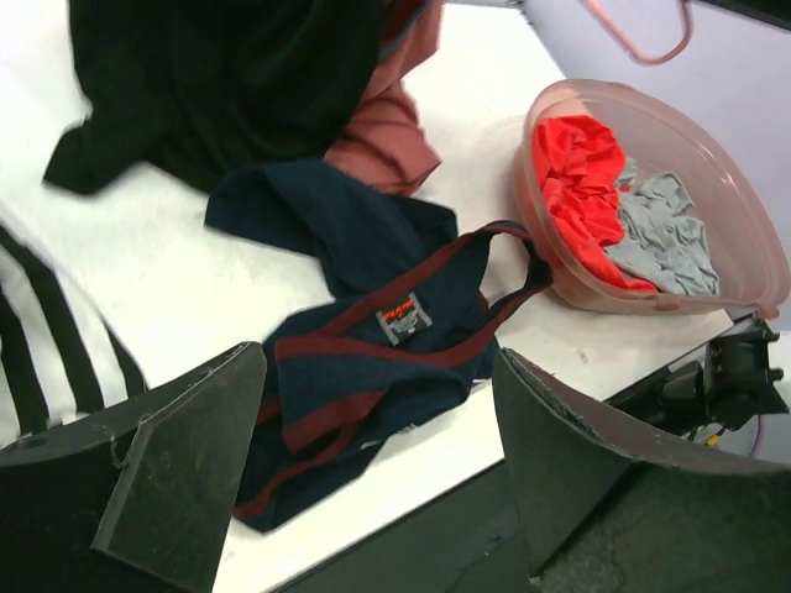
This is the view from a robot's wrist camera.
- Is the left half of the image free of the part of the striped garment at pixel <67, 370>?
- No
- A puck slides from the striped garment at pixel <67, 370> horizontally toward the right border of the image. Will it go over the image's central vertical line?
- Yes
